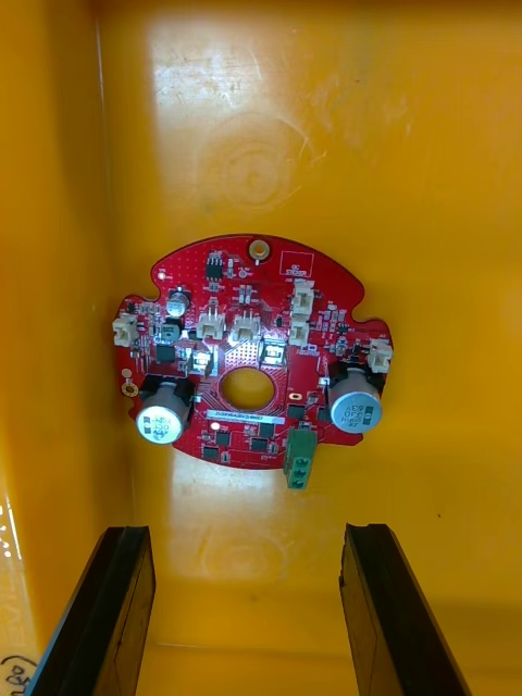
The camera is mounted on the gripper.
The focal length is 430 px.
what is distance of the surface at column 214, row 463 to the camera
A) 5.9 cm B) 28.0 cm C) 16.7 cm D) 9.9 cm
C)
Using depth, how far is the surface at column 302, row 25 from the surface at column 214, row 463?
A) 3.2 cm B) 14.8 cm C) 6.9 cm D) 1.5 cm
B)
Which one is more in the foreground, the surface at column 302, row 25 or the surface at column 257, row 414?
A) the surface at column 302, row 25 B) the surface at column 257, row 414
A)
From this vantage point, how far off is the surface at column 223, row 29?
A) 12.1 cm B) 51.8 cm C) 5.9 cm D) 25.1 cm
A)
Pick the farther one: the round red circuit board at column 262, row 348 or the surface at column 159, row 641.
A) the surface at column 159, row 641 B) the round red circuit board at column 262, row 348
A)
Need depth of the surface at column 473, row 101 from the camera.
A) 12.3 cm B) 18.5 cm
A)
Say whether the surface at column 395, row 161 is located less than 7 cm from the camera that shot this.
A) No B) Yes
A)
